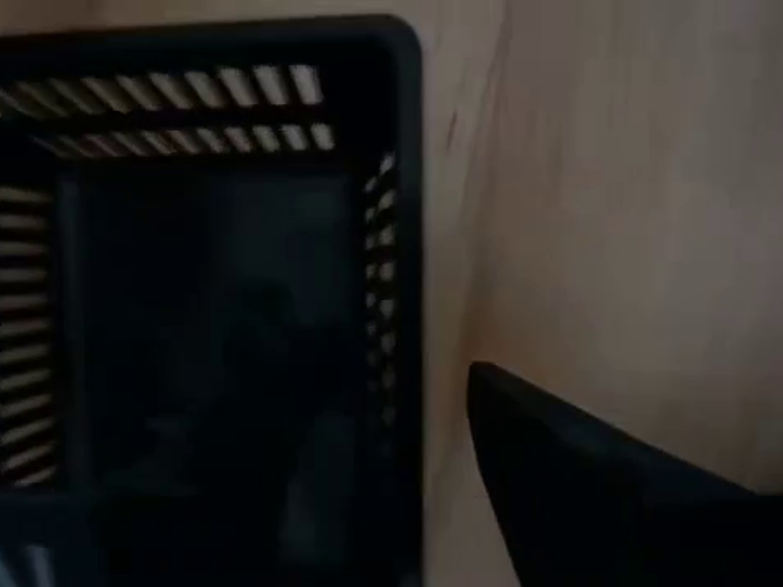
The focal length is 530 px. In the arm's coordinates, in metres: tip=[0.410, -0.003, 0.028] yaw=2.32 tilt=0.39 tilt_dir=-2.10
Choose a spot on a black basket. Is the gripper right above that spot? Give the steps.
Black basket: pixel (129, 194)
Spot straight below the gripper: (393, 390)
Error right in the picture ≈ -0.070 m
Error up in the picture ≈ 0.048 m
Picture right, in the arm's axes = (cos(yaw), sin(yaw)) = (cos(2.32), sin(2.32)) = (-0.681, 0.732)
Picture up, in the arm's axes = (-sin(yaw), cos(yaw)) = (-0.732, -0.681)
Move = error right * picture right + error up * picture up = -0.070 * (-0.681, 0.732) + 0.048 * (-0.732, -0.681) = (0.013, -0.084) m
Goal = tip + move = (0.410, -0.003) + (0.013, -0.084) = (0.423, -0.087) m
Length of the move = sqrt(0.013^2 + (-0.084)^2) = 0.085 m
Lined up (within 0.02 m)? 0.085 >= 0.02, so no
